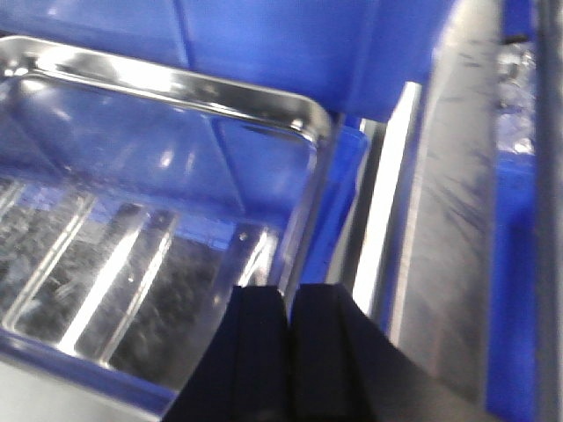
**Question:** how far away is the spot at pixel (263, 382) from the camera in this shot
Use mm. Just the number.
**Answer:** 80

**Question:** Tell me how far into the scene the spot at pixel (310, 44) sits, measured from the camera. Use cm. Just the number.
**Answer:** 23.7

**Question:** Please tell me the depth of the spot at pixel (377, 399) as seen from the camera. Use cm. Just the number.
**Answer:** 6.9

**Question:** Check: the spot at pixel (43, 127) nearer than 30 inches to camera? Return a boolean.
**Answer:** True

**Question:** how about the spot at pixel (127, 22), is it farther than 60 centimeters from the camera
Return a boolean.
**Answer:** False

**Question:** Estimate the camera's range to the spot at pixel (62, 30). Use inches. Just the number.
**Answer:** 11.4

